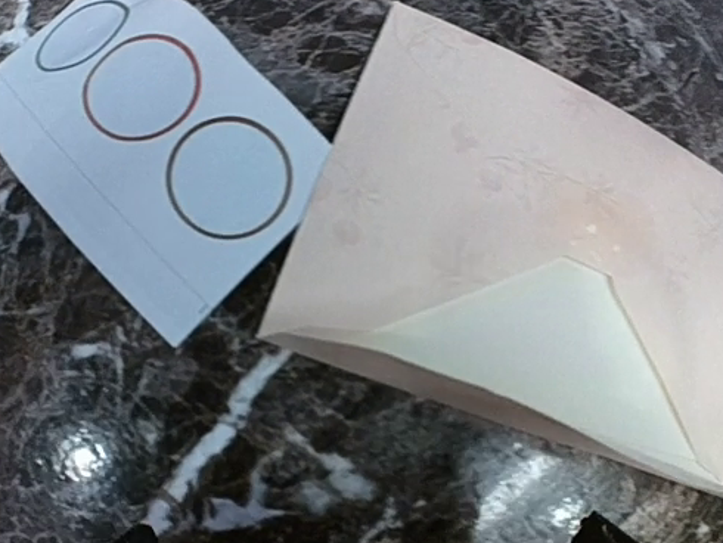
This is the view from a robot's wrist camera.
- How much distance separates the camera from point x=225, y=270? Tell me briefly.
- 124 mm.
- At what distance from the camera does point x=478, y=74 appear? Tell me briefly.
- It's 148 mm away.
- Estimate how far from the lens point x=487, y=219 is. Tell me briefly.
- 138 mm from the camera.
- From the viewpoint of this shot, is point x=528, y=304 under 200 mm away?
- Yes
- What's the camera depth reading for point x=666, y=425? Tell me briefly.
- 133 mm from the camera.
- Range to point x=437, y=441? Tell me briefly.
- The depth is 123 mm.
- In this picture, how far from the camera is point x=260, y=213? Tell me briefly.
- Roughly 128 mm from the viewpoint.
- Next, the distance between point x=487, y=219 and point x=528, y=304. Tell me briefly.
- 26 mm
